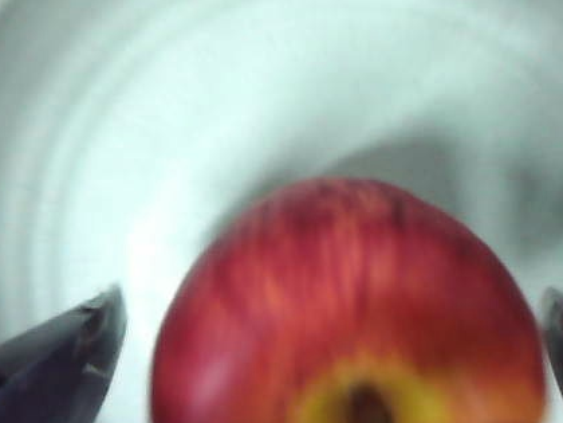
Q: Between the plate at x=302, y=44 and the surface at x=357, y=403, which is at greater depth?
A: The plate at x=302, y=44 is the more distant one.
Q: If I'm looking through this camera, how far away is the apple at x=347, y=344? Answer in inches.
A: Roughly 3.3 inches from the viewpoint.
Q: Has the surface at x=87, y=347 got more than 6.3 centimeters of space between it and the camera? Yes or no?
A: Yes.
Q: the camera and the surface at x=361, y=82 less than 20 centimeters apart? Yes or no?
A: Yes.
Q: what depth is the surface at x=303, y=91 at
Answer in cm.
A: It's 14.6 centimeters away.
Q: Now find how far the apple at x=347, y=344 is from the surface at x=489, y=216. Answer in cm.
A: That's roughly 7.0 centimeters.
